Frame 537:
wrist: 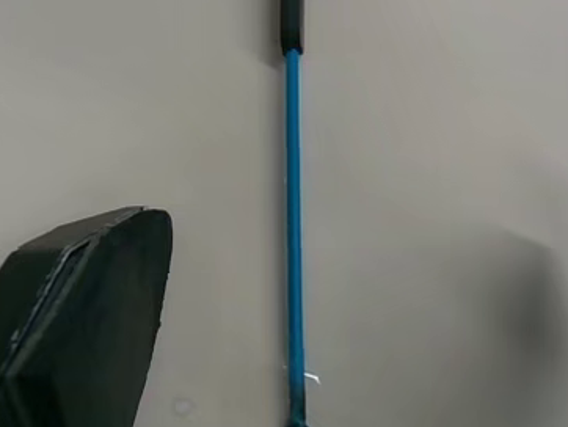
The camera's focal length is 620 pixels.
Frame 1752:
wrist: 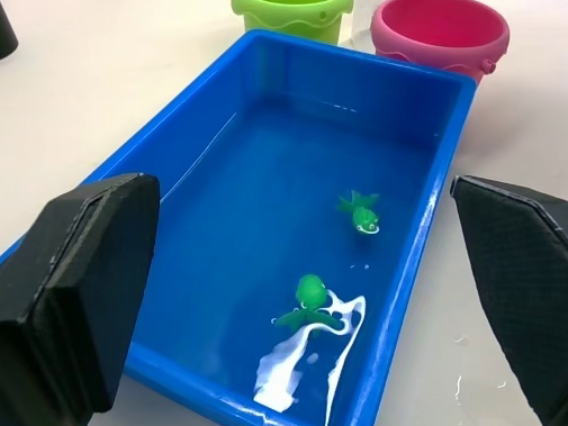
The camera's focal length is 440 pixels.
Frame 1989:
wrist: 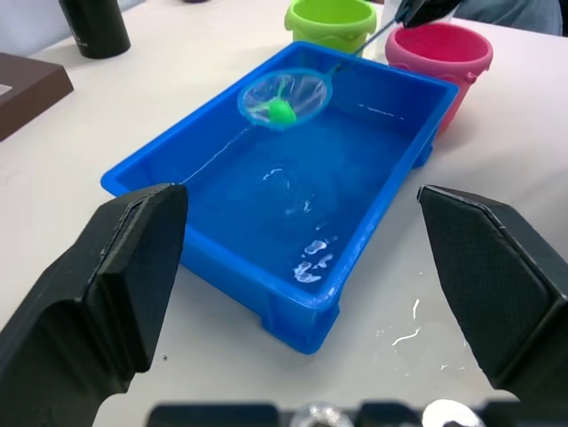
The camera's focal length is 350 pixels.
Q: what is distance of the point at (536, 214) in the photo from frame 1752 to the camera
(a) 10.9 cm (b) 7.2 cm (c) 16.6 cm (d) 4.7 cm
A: (b)
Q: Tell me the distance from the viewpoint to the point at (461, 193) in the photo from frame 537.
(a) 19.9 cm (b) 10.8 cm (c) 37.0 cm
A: (b)
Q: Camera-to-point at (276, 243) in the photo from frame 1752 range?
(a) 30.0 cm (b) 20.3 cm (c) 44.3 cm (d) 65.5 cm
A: (a)
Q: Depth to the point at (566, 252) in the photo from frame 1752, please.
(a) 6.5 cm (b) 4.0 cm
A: (a)
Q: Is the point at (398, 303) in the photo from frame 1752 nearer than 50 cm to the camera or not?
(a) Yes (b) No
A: (a)
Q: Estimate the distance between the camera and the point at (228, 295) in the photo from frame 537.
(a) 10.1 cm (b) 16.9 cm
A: (a)
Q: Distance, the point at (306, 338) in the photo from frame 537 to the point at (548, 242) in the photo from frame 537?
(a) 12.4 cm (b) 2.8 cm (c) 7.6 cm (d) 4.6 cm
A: (d)
